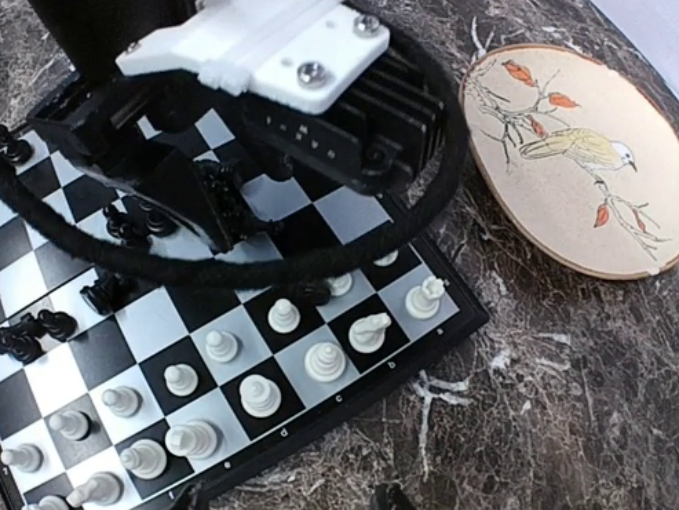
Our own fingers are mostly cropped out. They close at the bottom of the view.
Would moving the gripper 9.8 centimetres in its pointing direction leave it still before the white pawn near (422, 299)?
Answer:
yes
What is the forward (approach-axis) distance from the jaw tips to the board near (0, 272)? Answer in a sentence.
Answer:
The axial distance from the jaws to the board near (0, 272) is 16.5 centimetres.
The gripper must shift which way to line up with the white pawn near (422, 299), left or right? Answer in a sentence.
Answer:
In this image, the white pawn near (422, 299) sits on the gripper's right.
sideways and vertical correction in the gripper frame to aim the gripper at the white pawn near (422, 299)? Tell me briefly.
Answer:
It's 6.7 centimetres right and 2.8 centimetres down.
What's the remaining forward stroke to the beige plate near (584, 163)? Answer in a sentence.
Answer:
Along the gripper's pointing direction, the beige plate near (584, 163) lies ahead of the fingertips by 22.5 centimetres.
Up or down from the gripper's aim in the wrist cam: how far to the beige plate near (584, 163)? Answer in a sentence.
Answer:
In the gripper frame, the vertical correction needed to align with the beige plate near (584, 163) is 3.1 centimetres up.
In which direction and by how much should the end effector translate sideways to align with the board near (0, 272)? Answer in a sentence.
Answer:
The lateral move that lines the hand up with the board near (0, 272) is 17.8 centimetres left.
